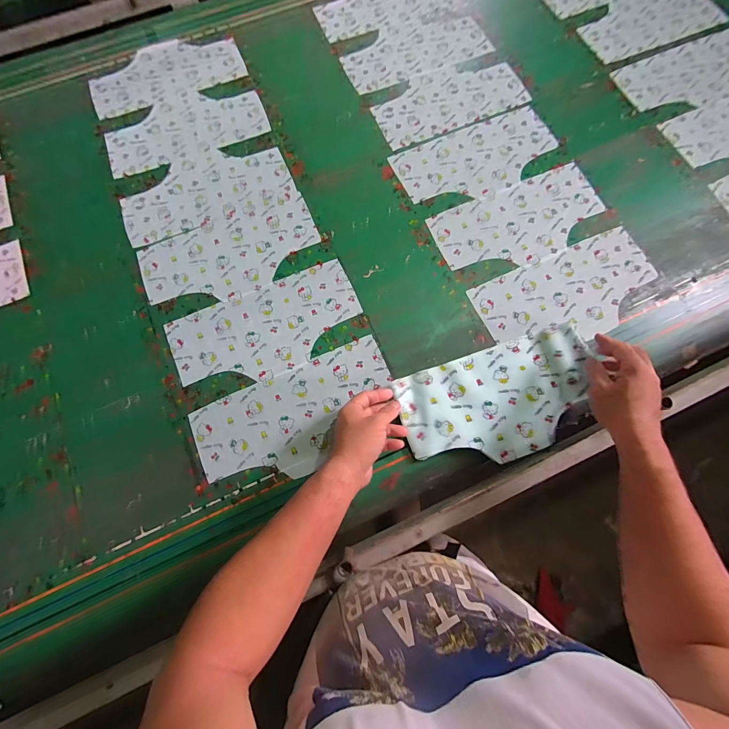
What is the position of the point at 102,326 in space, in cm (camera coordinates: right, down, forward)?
(-46.4, -6.7, 63.1)

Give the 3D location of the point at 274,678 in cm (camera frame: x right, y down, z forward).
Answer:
(-13.0, 45.5, 51.6)

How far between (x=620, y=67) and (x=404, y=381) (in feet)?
2.977

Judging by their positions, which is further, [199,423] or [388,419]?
[199,423]

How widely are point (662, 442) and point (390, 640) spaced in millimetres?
392

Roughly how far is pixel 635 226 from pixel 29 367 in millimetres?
1143

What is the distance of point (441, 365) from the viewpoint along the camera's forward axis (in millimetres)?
586

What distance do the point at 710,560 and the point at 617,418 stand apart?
166mm

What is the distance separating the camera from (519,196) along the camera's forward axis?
70.0cm

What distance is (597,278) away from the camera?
0.647m

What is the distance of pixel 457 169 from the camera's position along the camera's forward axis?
0.719 metres

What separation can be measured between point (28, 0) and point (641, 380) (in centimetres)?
200.1

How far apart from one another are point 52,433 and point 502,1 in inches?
53.14

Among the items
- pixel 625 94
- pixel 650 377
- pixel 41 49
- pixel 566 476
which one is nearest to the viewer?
pixel 650 377

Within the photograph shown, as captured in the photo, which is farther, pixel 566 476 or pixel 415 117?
pixel 566 476

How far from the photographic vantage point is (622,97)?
78.2 centimetres

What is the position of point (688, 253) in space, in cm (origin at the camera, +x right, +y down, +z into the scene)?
(60.0, -20.6, 65.9)

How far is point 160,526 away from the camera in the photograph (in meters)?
0.545

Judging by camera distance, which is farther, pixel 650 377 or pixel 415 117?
pixel 415 117

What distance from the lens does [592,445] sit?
55.9cm

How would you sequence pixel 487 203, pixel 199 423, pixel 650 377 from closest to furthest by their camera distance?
1. pixel 650 377
2. pixel 199 423
3. pixel 487 203

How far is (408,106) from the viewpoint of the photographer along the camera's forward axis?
0.766 meters

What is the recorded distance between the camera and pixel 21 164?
73.5cm
